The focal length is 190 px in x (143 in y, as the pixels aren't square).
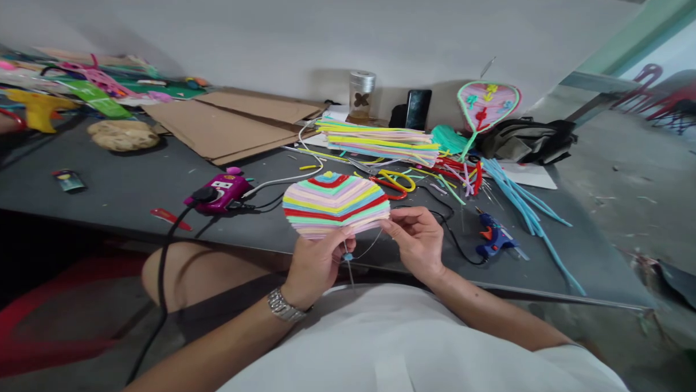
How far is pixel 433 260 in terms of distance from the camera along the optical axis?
0.766 ft

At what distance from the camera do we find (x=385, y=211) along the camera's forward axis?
25.8cm

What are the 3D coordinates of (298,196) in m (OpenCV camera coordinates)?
(-0.063, 0.000, 0.262)

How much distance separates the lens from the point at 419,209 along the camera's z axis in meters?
0.252

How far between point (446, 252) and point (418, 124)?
1.664 feet

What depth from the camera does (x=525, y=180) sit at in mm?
477

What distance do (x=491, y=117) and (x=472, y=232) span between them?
0.406m

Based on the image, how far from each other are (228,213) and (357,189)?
0.905 feet

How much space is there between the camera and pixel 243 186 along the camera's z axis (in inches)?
16.48

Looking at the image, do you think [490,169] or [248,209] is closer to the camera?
[248,209]

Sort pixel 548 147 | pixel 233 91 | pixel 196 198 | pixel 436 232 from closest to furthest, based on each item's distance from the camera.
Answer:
pixel 436 232 → pixel 196 198 → pixel 548 147 → pixel 233 91

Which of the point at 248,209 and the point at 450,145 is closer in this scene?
the point at 248,209

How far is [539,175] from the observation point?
0.489 m

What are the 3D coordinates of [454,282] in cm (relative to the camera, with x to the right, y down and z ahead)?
(14.4, 15.6, 24.0)

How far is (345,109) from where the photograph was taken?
61.4 cm

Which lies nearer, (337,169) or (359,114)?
(337,169)

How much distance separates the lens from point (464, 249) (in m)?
0.344

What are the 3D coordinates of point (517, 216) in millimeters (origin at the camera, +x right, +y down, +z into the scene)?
(411, 67, 400)

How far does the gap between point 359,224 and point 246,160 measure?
0.384m

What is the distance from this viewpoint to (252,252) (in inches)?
16.51

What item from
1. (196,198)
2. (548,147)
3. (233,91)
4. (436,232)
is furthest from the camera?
(233,91)

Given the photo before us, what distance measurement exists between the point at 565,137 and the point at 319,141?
68.6 centimetres

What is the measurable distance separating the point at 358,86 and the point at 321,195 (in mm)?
461
